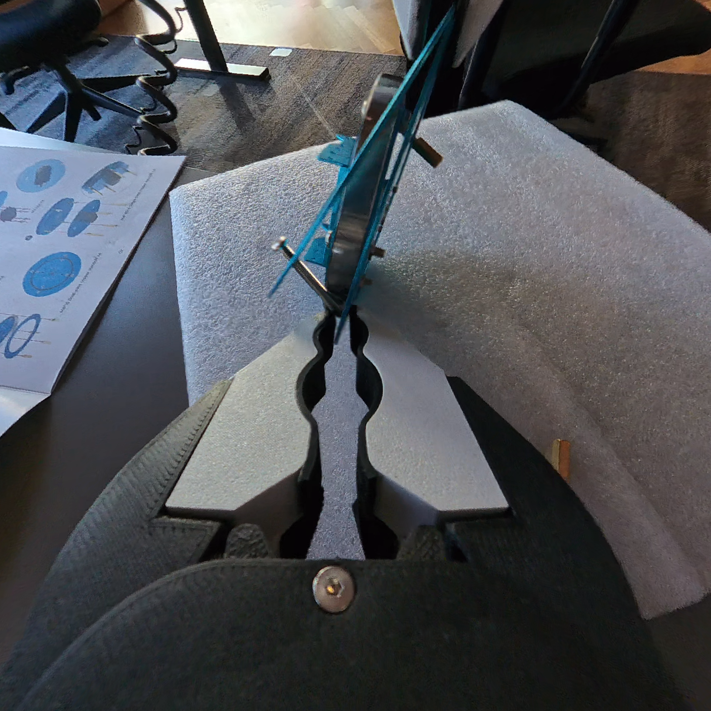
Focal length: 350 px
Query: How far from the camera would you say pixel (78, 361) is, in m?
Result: 0.203 metres
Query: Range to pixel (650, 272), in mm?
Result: 180 millimetres
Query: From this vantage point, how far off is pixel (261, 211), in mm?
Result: 236 millimetres
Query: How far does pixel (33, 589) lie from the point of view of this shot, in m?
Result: 0.152 metres
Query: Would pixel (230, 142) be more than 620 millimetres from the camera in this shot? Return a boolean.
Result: true
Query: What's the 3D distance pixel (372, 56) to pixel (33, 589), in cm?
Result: 215.6 centimetres
